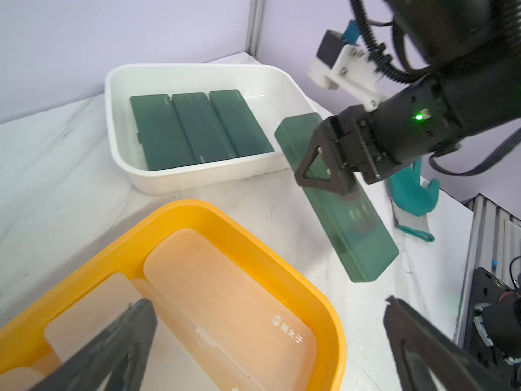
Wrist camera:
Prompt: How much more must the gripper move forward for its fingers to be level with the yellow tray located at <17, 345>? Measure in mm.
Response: About 50 mm

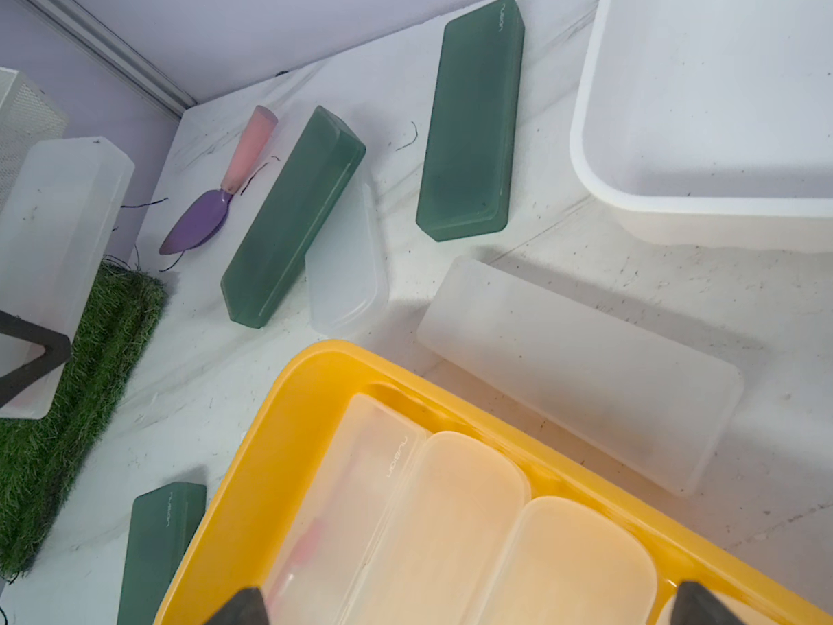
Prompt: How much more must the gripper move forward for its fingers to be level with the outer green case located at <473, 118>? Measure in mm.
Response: About 342 mm

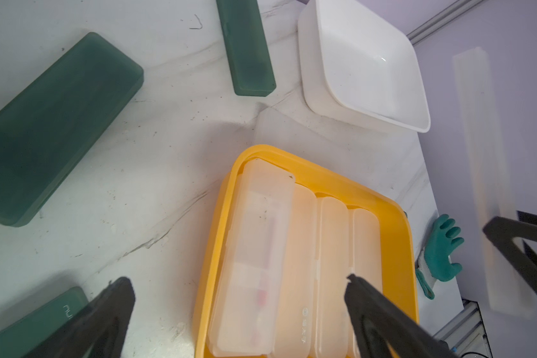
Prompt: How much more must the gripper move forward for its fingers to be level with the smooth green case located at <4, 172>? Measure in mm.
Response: About 103 mm

